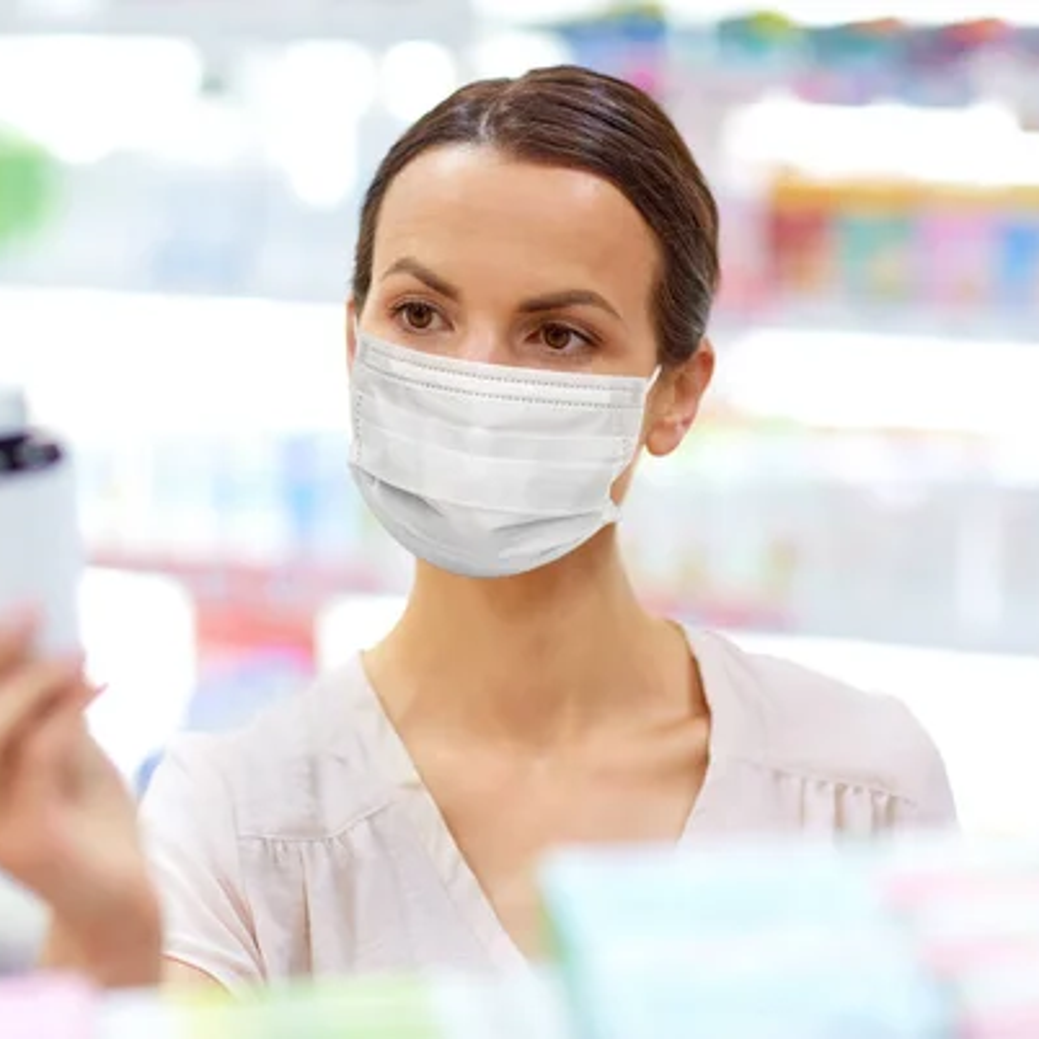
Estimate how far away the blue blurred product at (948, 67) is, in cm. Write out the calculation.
Edge pixels: (905, 37), (1003, 36)
Real size ≈ 14.8 cm
Size in pixels = √((1003 - 905)² + (37 - 36)²) = 98 px
Focal length ≈ 2120 px
Depth = focal length · real size / size in pixels = 2120 · 14.8 / 98 = 320.2 cm
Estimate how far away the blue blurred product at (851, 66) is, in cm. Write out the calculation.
Edge pixels: (802, 55), (904, 55)
Real size ≈ 15.6 cm
Size in pixels = 904 - 802 = 102 px
Depth = focal length · real size / size in pixels = 2120 · 15.6 / 102 = 324.2 cm
